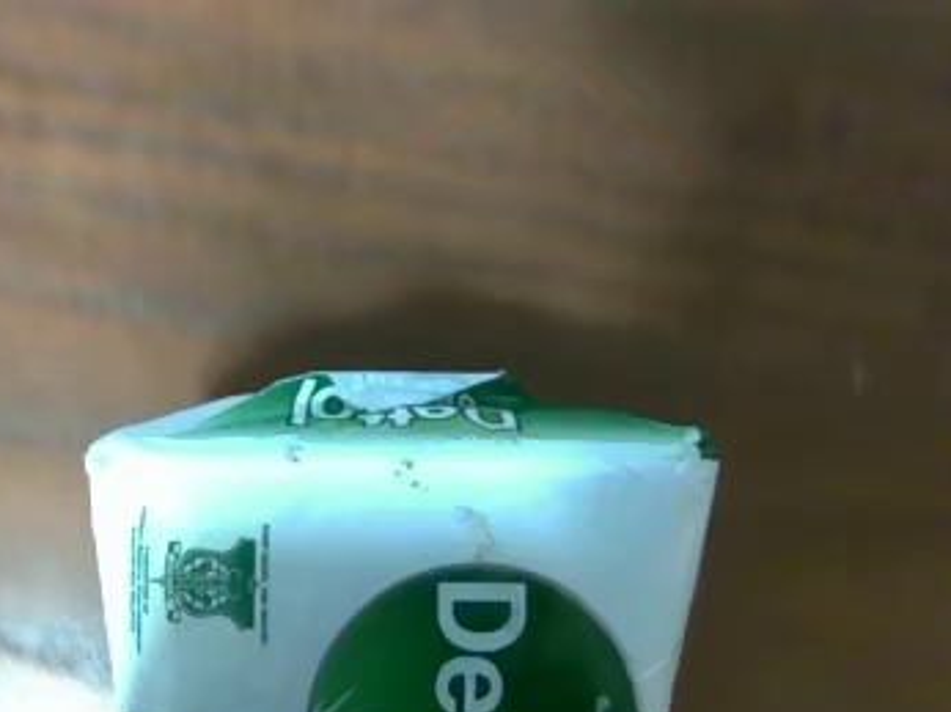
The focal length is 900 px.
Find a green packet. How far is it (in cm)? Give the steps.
Location: (397, 545)
Endpoints: (116, 680), (672, 680)
Apparent size = 672 - 116 = 556 px
Physical size ≈ 4.4 cm
Depth = focal length × physical size / apparent size = 900 × 4.4 / 556 = 7.1 cm
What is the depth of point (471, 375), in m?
0.106
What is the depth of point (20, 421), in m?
0.107
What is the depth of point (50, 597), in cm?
10.8
